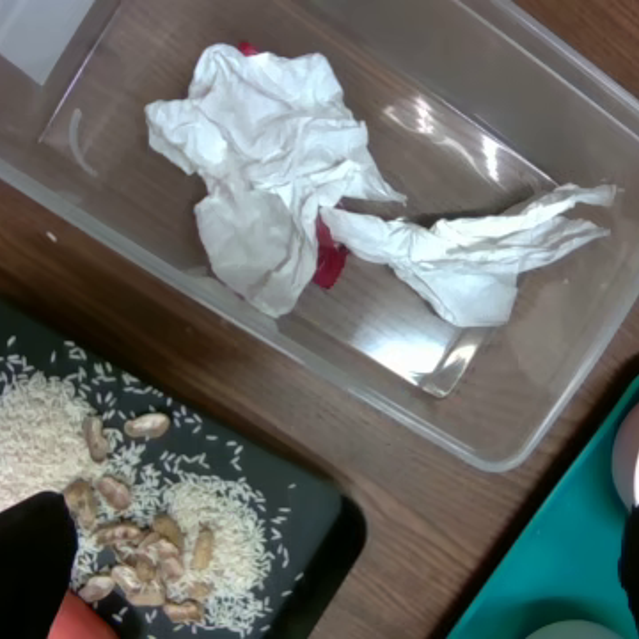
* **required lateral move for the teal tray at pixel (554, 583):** right
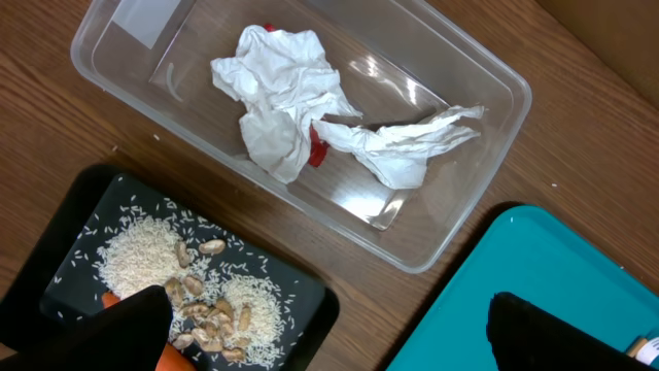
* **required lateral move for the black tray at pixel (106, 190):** left
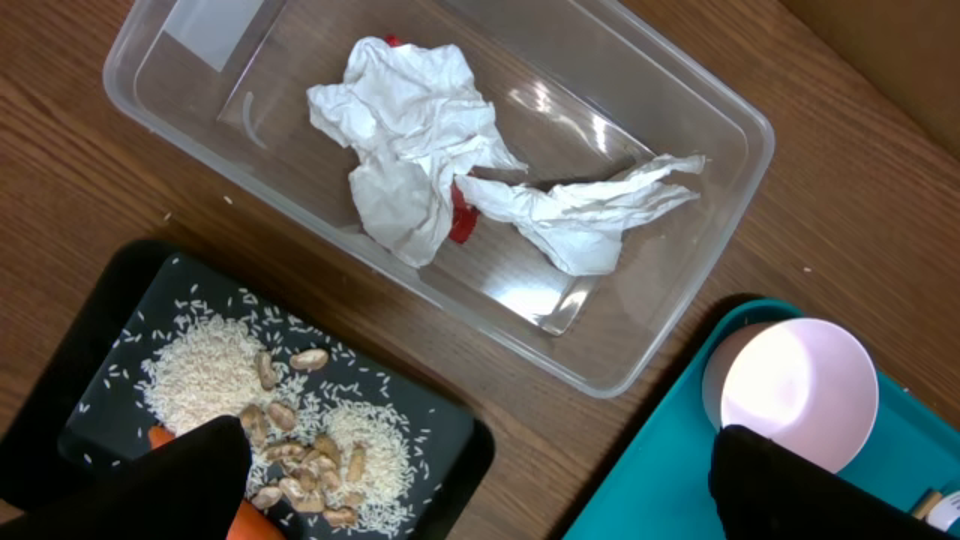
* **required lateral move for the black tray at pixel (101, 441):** left
